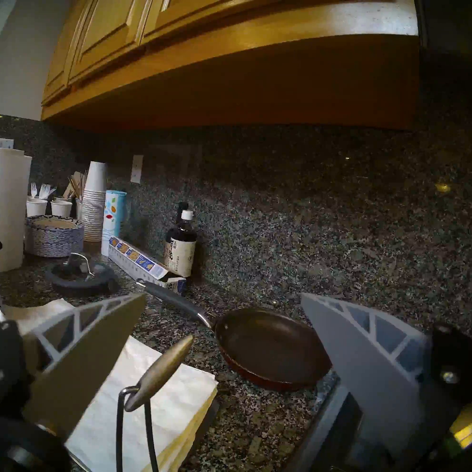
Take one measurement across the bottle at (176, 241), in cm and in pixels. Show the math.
Actual size: about 8.0 cm
Opposite edges: (166, 240), (195, 244)
Size in pixels = sqrt((195 - 166)^2 + (244 - 240)^2) = 29 px
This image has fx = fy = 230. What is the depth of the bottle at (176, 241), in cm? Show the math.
Distance = focal length * actual size / size in pixels = 230 * 8.0 / 29 = 63.4 cm
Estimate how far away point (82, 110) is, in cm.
68.3
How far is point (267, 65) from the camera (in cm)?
29.3
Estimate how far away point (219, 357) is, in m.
0.39
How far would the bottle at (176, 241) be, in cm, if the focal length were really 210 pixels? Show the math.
Distance = focal length * actual size / size in pixels = 210 * 8.0 / 29 = 57.9 cm
